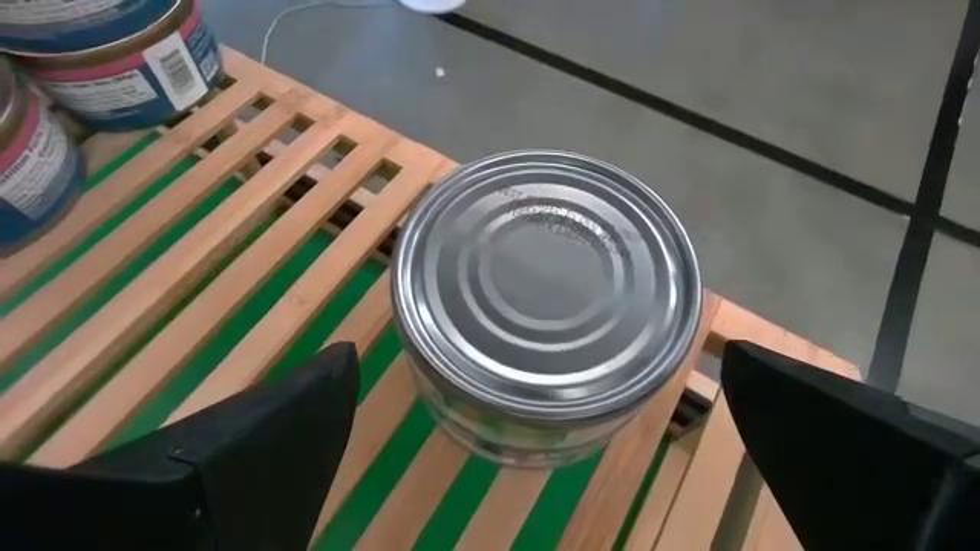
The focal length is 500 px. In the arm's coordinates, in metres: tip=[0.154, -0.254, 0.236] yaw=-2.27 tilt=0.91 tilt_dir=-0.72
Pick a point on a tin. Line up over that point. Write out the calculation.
Tin: pixel (127, 83)
Where the gripper would land: (520, 440)
Offset right in the picture ≈ -0.170 m
Offset up in the picture ≈ 0.140 m
Picture right, in the arm's axes = (cos(yaw), sin(yaw)) = (cos(-2.27), sin(-2.27)) = (-0.644, -0.765)
Picture up, in the arm's axes = (-sin(yaw), cos(yaw)) = (0.765, -0.644)
Move = offset right × picture right + offset up × picture up = -0.170 × (-0.644, -0.765) + 0.140 × (0.765, -0.644) = (0.217, 0.040) m
Goal = tip + move = (0.154, -0.254) + (0.217, 0.040) = (0.371, -0.214) m
Distance to move = √(0.217² + 0.040²) = 0.221 m
Already lined up (within 0.02 m)? 0.221 ≥ 0.02, so no
